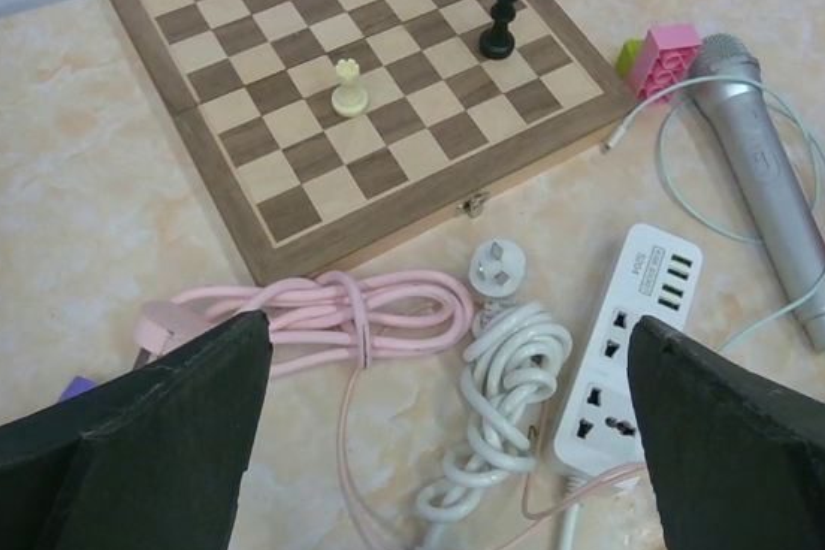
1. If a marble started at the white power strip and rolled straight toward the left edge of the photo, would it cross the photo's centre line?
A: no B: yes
B
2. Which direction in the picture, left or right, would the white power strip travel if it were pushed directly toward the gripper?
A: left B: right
A
